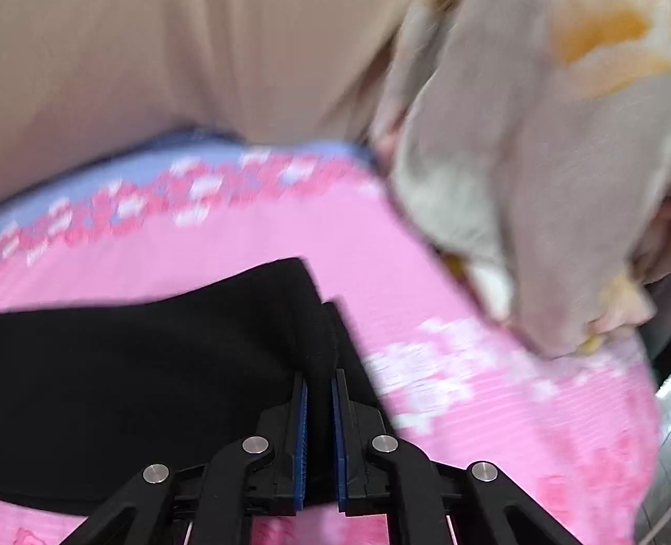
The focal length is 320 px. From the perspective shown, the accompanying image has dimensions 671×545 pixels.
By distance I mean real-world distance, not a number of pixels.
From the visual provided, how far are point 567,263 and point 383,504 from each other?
0.230 metres

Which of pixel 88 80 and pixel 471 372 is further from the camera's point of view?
pixel 88 80

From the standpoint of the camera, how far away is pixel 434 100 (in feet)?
0.834

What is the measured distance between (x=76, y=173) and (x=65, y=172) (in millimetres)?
30

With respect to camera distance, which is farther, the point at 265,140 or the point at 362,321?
the point at 265,140

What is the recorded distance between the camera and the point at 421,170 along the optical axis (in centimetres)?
28.8

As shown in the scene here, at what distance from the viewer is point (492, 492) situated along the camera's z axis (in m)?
0.052

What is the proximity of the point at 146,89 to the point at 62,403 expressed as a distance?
13.55 inches

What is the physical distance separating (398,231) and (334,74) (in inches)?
8.11

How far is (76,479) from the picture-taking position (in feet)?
0.313

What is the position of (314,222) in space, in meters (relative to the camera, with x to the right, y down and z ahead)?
(-0.018, -0.044, 0.280)

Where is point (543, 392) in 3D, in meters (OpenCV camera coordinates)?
(0.182, 0.098, 0.223)

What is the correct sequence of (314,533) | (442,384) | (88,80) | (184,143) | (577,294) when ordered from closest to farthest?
(314,533), (442,384), (577,294), (88,80), (184,143)

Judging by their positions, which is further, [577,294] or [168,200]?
[168,200]

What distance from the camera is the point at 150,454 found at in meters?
0.114

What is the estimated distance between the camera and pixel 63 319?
162 millimetres

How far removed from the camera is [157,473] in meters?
0.055

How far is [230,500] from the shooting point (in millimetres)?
50

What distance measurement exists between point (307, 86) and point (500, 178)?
0.234 m

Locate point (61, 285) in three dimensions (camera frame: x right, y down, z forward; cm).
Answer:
(-23.0, 0.4, 19.9)

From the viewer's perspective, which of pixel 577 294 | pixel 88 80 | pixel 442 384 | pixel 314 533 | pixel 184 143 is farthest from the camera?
pixel 184 143

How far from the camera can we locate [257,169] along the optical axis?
34.7cm

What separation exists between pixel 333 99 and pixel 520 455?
15.39 inches
